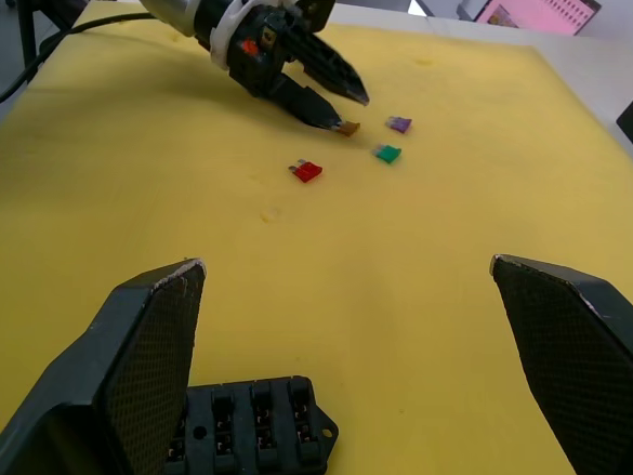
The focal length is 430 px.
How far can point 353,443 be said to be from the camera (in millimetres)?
181

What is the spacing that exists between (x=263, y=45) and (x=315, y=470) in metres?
0.26

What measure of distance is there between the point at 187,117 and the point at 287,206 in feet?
0.37

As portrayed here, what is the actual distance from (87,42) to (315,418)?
363 millimetres

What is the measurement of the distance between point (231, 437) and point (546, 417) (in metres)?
0.11

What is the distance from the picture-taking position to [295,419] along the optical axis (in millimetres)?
163

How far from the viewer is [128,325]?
65 millimetres

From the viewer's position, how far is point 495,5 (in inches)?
43.23

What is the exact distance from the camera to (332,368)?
0.657 ft

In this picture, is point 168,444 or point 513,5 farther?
point 513,5

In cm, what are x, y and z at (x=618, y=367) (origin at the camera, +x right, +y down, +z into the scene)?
(4.5, 1.9, 6.3)

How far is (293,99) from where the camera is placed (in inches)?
12.85

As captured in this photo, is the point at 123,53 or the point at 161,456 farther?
the point at 123,53

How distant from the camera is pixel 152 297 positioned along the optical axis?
0.07m

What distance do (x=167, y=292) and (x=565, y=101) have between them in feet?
1.58

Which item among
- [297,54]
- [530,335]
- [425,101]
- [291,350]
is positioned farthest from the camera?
[425,101]

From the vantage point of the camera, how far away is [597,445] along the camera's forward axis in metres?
0.07

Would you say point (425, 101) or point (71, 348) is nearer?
point (71, 348)

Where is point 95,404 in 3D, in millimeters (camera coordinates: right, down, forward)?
(-29, 22, 55)

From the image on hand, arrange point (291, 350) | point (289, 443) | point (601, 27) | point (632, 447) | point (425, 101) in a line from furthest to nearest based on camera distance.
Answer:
1. point (601, 27)
2. point (425, 101)
3. point (291, 350)
4. point (289, 443)
5. point (632, 447)

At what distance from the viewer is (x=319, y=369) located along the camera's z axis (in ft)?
0.65

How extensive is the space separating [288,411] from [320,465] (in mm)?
22

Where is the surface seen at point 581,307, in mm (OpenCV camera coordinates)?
(44, 12, 71)
